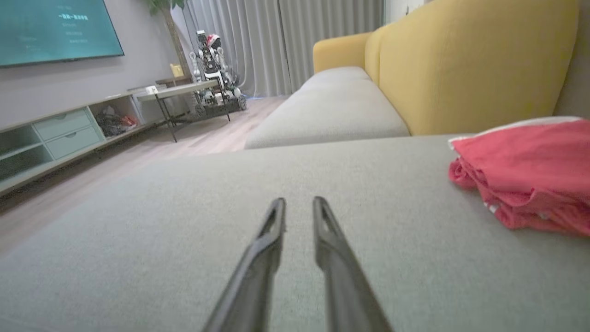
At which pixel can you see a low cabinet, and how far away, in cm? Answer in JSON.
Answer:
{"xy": [60, 133], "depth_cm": 172.4}

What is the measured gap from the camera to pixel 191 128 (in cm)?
259.5

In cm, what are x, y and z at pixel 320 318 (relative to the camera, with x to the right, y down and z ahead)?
(2.3, 13.4, 19.9)

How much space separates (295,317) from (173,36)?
3.911m

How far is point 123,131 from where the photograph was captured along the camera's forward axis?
2.259 m

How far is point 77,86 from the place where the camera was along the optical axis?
6.944 ft

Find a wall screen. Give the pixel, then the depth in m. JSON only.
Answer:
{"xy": [55, 28], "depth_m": 1.877}

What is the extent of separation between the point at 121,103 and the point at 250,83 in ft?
6.798

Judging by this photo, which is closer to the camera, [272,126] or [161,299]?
[161,299]

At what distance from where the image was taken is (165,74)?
317.7cm

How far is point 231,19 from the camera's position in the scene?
11.513 ft

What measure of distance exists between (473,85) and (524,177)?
1.390 ft

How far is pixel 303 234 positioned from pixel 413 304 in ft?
0.416

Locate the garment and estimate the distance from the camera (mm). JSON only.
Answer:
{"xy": [525, 174], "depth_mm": 227}

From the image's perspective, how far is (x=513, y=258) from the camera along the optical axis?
0.206 meters

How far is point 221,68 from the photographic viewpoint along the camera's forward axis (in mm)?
2935

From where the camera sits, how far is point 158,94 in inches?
80.00

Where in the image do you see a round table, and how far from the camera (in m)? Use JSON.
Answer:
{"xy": [174, 90], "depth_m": 2.095}

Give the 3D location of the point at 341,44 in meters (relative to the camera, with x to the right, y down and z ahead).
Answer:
(0.538, -1.388, 2.609)

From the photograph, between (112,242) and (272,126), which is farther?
(272,126)

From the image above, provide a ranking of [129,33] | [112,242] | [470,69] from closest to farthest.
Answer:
[112,242]
[470,69]
[129,33]
